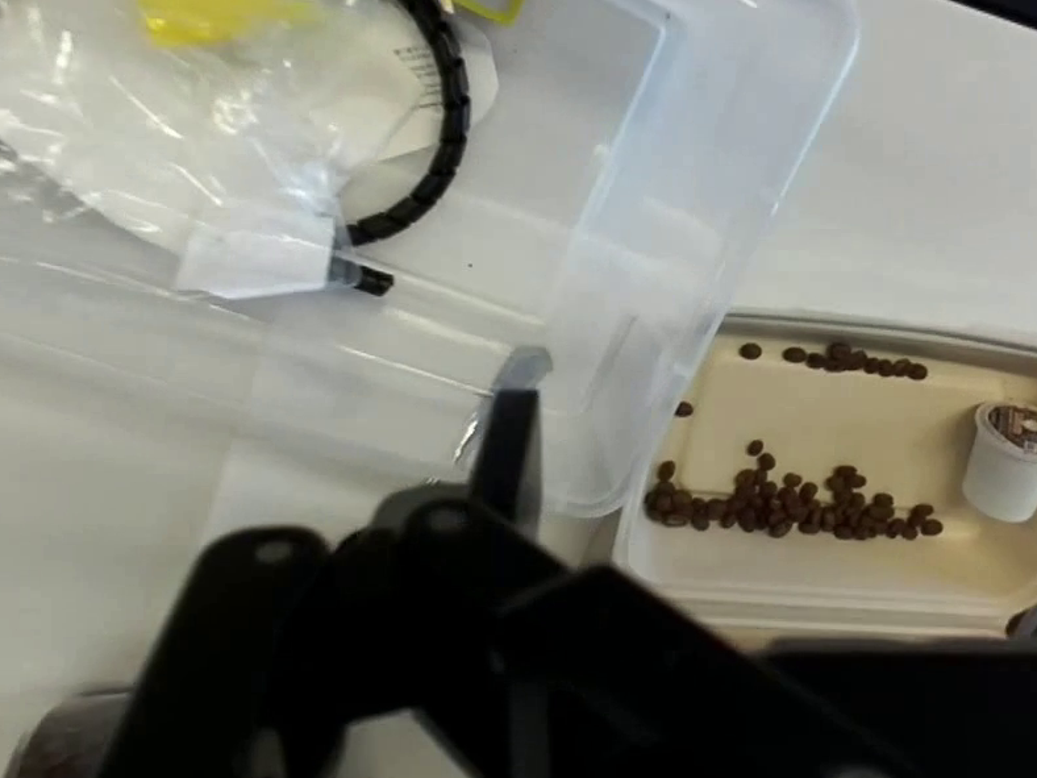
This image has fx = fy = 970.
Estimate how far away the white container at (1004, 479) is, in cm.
50.2
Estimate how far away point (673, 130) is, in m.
0.418
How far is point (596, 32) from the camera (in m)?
0.394
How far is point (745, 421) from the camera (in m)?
0.477
